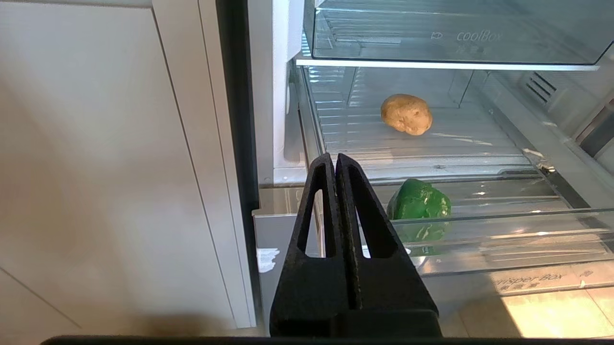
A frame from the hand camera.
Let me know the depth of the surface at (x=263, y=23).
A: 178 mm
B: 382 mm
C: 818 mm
B: 382 mm
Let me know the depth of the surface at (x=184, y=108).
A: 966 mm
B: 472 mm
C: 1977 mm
B: 472 mm
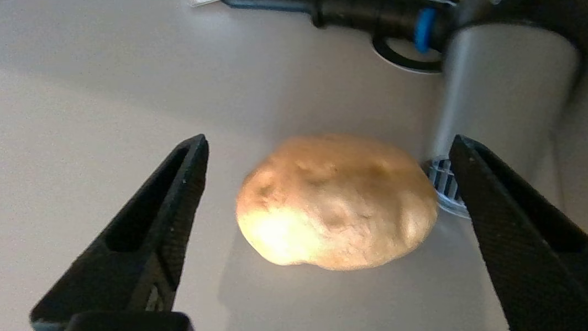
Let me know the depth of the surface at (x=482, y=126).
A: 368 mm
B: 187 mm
B: 187 mm
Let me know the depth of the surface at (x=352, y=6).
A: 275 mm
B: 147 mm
A: 275 mm
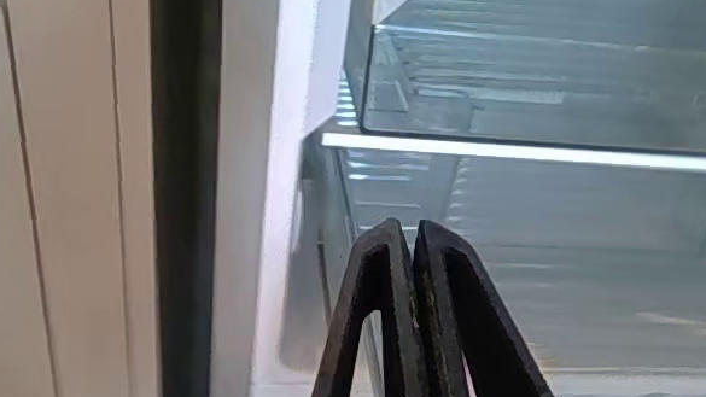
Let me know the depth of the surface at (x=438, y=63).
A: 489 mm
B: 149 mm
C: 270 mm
A: 489 mm
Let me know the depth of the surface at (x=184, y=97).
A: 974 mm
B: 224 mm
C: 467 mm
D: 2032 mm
C: 467 mm
